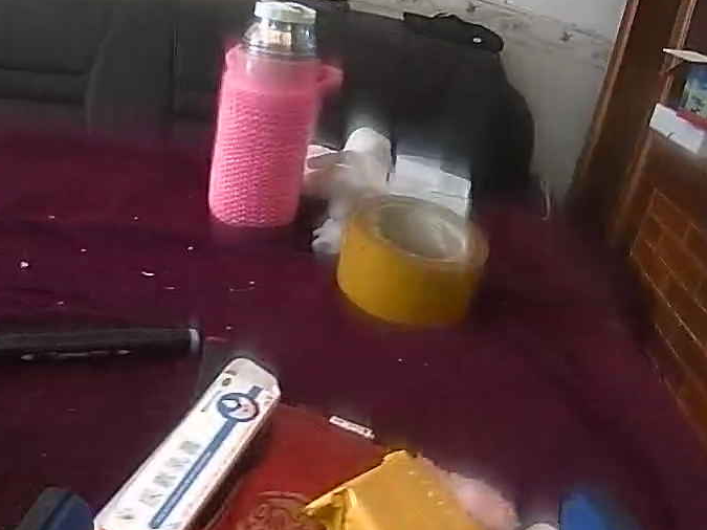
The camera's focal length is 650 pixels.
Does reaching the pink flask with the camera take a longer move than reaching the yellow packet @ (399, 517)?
yes

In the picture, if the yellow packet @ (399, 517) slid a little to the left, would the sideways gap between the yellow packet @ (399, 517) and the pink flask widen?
no

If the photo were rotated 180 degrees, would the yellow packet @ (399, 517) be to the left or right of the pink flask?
left

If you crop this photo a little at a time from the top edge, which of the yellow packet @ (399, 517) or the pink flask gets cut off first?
the pink flask

